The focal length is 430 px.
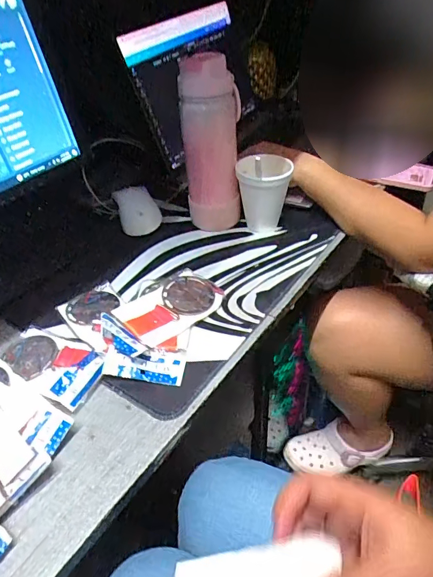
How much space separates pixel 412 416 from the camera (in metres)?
0.864

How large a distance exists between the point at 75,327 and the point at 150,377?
0.125 metres

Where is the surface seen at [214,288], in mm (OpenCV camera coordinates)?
(-3, 0, 527)

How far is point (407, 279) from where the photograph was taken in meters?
0.595

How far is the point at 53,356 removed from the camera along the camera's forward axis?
46.5cm

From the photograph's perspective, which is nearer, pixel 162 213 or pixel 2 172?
pixel 2 172

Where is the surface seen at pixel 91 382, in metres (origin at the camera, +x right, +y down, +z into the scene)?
(-0.125, 0.094, 0.428)

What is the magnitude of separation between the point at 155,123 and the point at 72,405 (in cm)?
50.8

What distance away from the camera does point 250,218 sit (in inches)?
24.34

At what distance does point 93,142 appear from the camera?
0.705 m

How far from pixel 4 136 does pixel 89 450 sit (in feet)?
1.411

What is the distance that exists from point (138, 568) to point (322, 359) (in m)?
0.424

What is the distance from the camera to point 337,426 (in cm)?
91.7

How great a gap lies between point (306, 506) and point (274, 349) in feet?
1.540

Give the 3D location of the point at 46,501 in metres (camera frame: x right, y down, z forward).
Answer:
(-0.139, 0.174, 0.349)

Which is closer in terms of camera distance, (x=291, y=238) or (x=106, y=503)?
(x=106, y=503)

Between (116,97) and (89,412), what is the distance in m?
0.502

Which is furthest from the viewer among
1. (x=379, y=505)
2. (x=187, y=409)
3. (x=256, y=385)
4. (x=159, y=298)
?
(x=256, y=385)

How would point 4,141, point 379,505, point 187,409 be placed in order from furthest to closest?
point 4,141
point 187,409
point 379,505

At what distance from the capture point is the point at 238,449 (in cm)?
75.3

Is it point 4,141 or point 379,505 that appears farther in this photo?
point 4,141

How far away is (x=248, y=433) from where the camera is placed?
757 mm

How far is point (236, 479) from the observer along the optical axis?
437 mm
